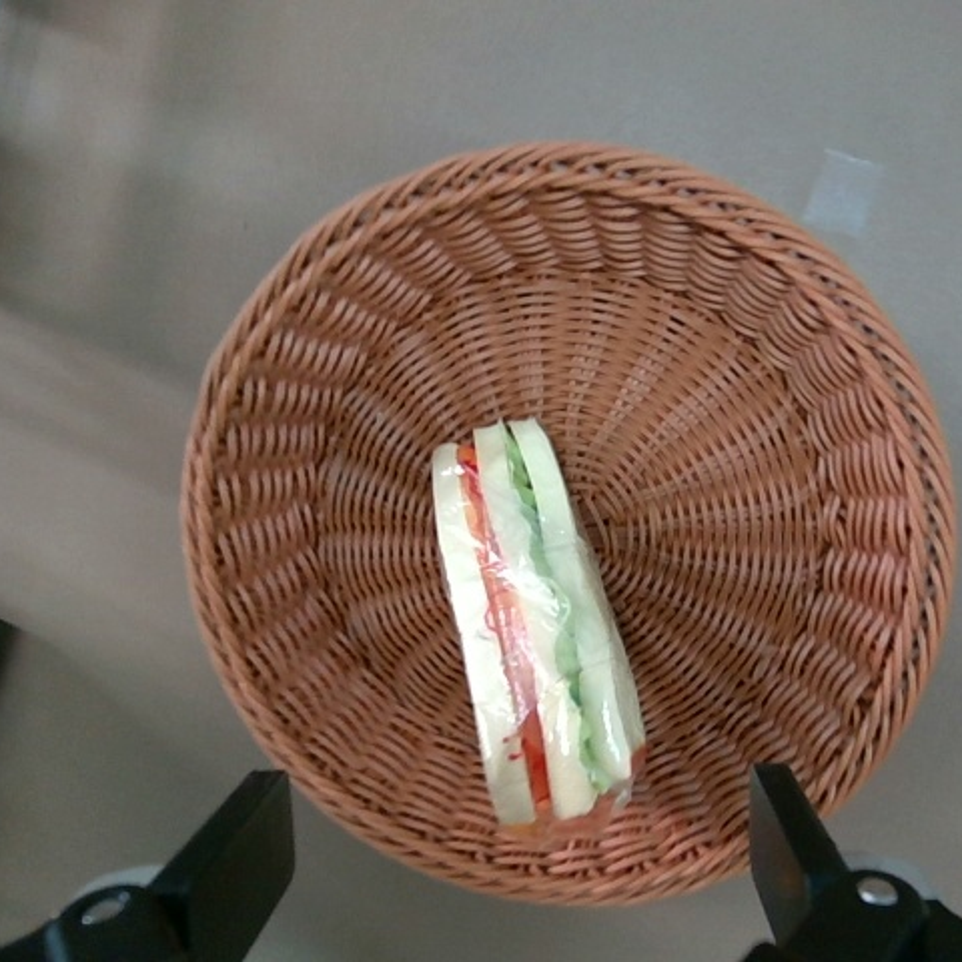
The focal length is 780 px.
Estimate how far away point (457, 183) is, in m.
0.274
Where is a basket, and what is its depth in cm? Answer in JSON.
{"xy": [806, 361], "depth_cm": 29.8}
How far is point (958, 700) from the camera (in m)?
0.344
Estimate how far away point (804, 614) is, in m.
0.330
